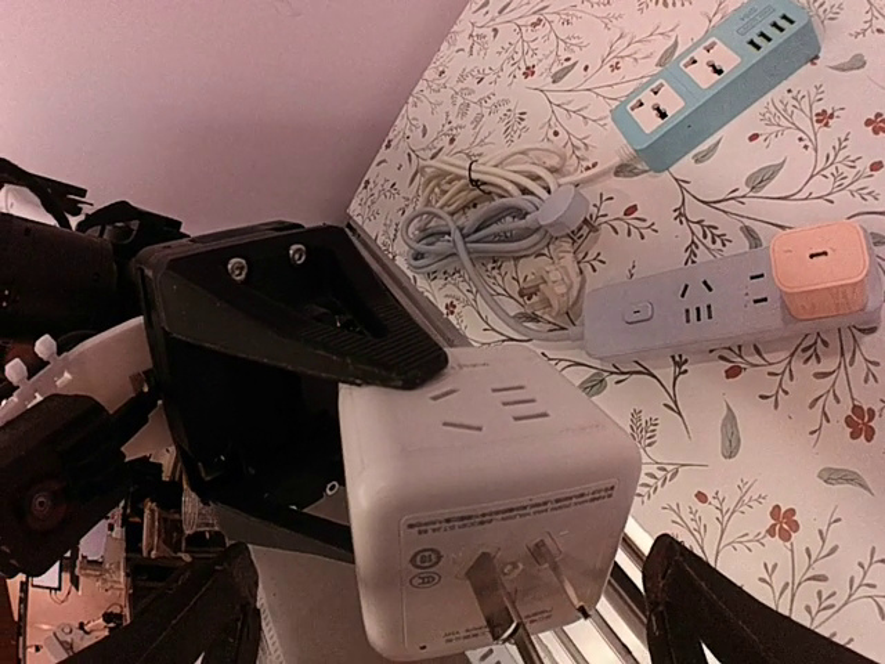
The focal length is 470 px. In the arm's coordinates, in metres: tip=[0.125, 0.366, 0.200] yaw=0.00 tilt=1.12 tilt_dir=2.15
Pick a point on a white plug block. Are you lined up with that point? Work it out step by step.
White plug block: pixel (495, 459)
Spot straight below the gripper: (450, 572)
Offset right in the picture ≈ 0.025 m
Offset up in the picture ≈ 0.022 m
Picture right, in the arm's axes = (cos(yaw), sin(yaw)) = (cos(0.00), sin(0.00)) = (1.000, 0.000)
Picture up, in the arm's axes = (-sin(yaw), cos(yaw)) = (0.000, 1.000)
Move = offset right * picture right + offset up * picture up = 0.025 * (1.000, 0.000) + 0.022 * (0.000, 1.000) = (0.025, 0.022) m
New position = tip + move = (0.125, 0.366) + (0.025, 0.022) = (0.150, 0.388) m
Length of the move = sqrt(0.025^2 + 0.022^2) = 0.033 m
Lined up (within 0.02 m)? 0.033 >= 0.02, so no
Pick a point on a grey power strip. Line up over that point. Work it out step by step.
Grey power strip: pixel (726, 300)
Spot straight below the gripper: (450, 572)
Offset right in the picture ≈ 0.034 m
Offset up in the picture ≈ 0.107 m
Picture right, in the arm's axes = (cos(yaw), sin(yaw)) = (cos(0.00), sin(0.00)) = (1.000, 0.000)
Picture up, in the arm's axes = (-sin(yaw), cos(yaw)) = (0.000, 1.000)
Move = offset right * picture right + offset up * picture up = 0.034 * (1.000, 0.000) + 0.107 * (0.000, 1.000) = (0.034, 0.107) m
New position = tip + move = (0.125, 0.366) + (0.034, 0.107) = (0.159, 0.473) m
Length of the move = sqrt(0.034^2 + 0.107^2) = 0.112 m
Lined up to begin with (within 0.02 m)? 0.112 >= 0.02, so no
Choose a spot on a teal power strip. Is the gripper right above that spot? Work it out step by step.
Teal power strip: pixel (766, 40)
Spot straight below the gripper: (450, 572)
Offset right in the picture ≈ 0.126 m
Offset up in the picture ≈ 0.253 m
Picture right, in the arm's axes = (cos(yaw), sin(yaw)) = (cos(0.00), sin(0.00)) = (1.000, 0.000)
Picture up, in the arm's axes = (-sin(yaw), cos(yaw)) = (0.000, 1.000)
Move = offset right * picture right + offset up * picture up = 0.126 * (1.000, 0.000) + 0.253 * (0.000, 1.000) = (0.126, 0.253) m
New position = tip + move = (0.125, 0.366) + (0.126, 0.253) = (0.251, 0.619) m
Length of the move = sqrt(0.126^2 + 0.253^2) = 0.283 m
Lined up (within 0.02 m)? 0.283 >= 0.02, so no
